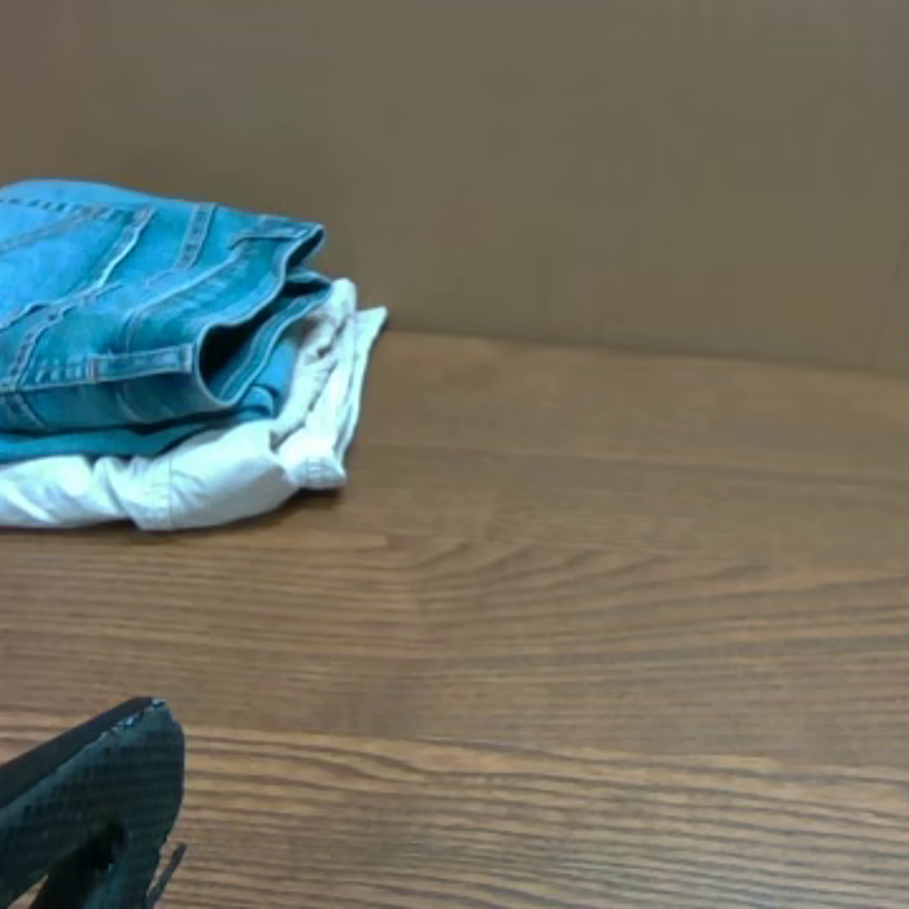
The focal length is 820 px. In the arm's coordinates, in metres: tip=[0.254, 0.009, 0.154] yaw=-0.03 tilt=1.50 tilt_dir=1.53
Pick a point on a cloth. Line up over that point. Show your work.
Cloth: at (228, 475)
Spot straight below the gripper: below the image
Error right in the image ~ -0.149 m
Error up in the image ~ 0.255 m
Image right, in the arm's axes = (cos(yaw), sin(yaw)) = (cos(-0.03), sin(-0.03)) = (1.000, -0.030)
Image up, in the arm's axes = (-sin(yaw), cos(yaw)) = (0.030, 1.000)
Move = error right * image right + error up * image up = -0.149 * (1.000, -0.030) + 0.255 * (0.030, 1.000) = (-0.141, 0.259) m
Goal = tip + move = (0.254, 0.009) + (-0.141, 0.259) = (0.113, 0.268) m
Distance to move = sqrt((-0.141)**2 + 0.259**2) = 0.295 m
Already lined up (within 0.02 m)? 0.295 >= 0.02, so no
